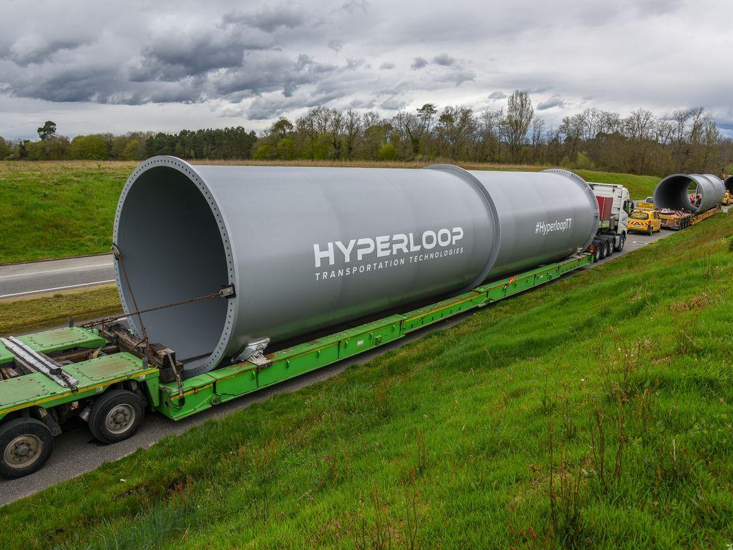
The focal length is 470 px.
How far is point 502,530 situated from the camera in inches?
119

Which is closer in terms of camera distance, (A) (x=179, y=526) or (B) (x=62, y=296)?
(A) (x=179, y=526)

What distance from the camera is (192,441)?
6.76m

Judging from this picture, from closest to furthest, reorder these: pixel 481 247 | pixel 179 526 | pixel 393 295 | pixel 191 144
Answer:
1. pixel 179 526
2. pixel 393 295
3. pixel 481 247
4. pixel 191 144

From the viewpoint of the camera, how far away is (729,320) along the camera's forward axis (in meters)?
5.84

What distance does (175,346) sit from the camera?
9.33m

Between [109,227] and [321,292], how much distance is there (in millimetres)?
23075

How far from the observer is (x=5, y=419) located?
6.06 metres

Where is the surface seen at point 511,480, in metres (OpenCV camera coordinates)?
(1.13, 1.61, 3.65)

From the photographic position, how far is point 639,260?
1773cm

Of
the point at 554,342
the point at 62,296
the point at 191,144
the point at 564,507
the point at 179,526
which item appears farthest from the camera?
the point at 191,144

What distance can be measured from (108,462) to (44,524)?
1.43m

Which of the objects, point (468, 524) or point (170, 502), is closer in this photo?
point (468, 524)

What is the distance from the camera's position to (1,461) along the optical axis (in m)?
6.01

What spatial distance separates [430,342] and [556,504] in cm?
749

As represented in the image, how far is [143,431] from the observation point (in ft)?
24.3

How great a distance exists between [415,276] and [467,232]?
1964mm

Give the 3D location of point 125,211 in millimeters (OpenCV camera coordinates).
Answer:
(-4566, -1204, 8920)

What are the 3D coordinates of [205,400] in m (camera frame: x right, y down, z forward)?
(-2.58, 2.00, 7.51)

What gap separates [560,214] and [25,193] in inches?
1130

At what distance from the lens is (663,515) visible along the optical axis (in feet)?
9.32

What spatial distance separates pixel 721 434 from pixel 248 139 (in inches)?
2884
